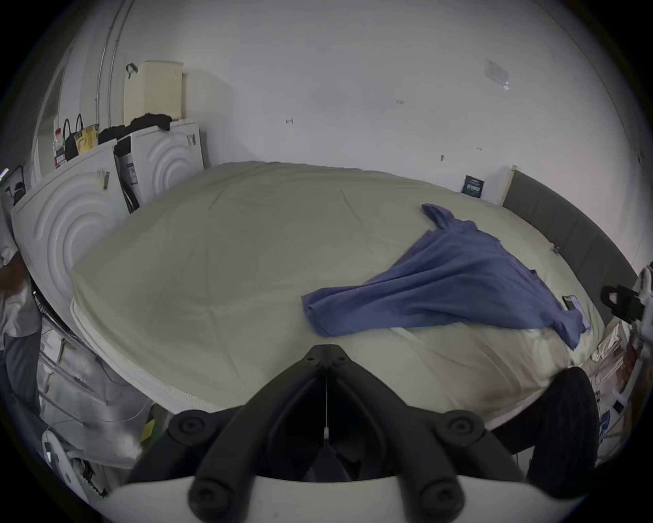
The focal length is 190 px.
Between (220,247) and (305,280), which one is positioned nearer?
(305,280)

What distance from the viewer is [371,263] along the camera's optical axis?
0.37 metres

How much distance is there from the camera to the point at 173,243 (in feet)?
1.23

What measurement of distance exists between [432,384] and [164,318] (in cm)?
40.3

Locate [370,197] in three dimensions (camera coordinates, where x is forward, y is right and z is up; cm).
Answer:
(64.6, 15.4, 22.6)

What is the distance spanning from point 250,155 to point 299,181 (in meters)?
0.68

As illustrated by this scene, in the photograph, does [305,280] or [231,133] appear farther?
[231,133]

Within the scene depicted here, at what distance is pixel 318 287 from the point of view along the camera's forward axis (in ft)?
1.02

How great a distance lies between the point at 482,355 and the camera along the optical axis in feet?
0.72

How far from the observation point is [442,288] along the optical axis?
1.009 ft

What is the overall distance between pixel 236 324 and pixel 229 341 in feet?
0.09

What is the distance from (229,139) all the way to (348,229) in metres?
1.18

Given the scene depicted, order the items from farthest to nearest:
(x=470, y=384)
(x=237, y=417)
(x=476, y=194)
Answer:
(x=476, y=194) → (x=470, y=384) → (x=237, y=417)

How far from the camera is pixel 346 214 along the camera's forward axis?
523 mm

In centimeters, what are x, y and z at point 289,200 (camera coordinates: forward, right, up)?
(57.2, -11.6, 19.2)

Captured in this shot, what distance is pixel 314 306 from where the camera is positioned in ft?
0.87

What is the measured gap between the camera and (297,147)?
1.06 m

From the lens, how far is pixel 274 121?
961mm

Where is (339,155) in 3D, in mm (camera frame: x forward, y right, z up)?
(1071, 77, 659)

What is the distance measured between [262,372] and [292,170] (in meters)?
0.90

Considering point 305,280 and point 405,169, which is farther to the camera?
point 405,169

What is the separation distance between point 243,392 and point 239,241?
309 mm

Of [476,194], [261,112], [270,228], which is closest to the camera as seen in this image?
[270,228]
